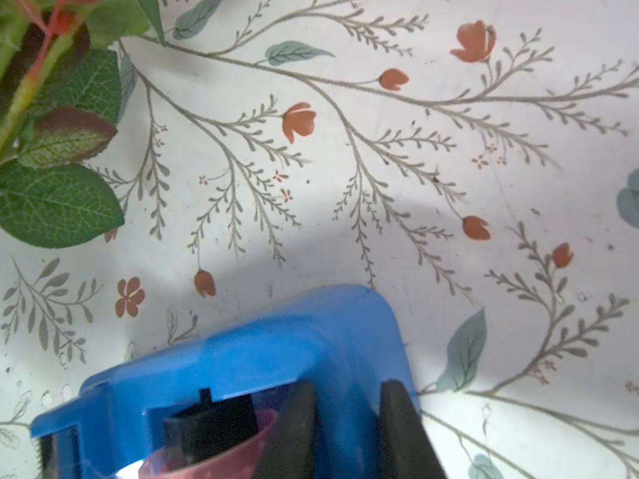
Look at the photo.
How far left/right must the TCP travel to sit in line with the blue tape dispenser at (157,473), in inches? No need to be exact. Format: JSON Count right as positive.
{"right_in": -2}

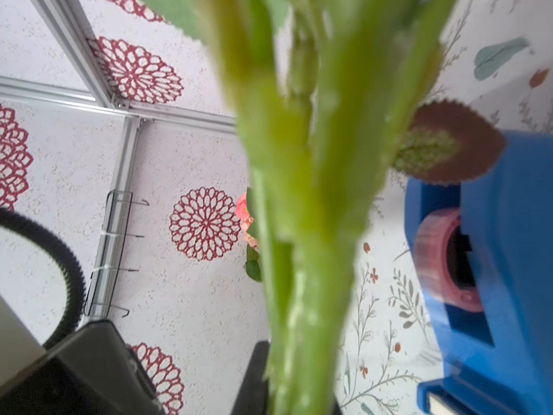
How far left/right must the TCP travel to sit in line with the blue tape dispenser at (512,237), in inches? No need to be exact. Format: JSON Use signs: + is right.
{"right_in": 3}

